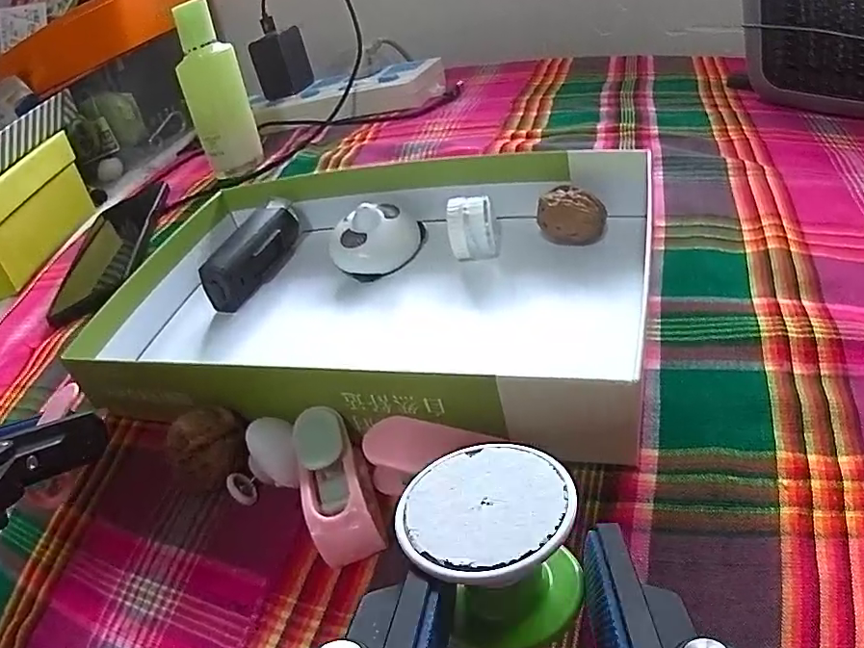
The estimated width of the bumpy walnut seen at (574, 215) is 29 millimetres.
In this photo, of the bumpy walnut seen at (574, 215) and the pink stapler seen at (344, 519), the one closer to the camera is the pink stapler.
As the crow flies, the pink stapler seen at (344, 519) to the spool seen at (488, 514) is 62 millimetres.
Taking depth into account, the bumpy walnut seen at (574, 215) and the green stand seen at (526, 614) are 178 millimetres apart.
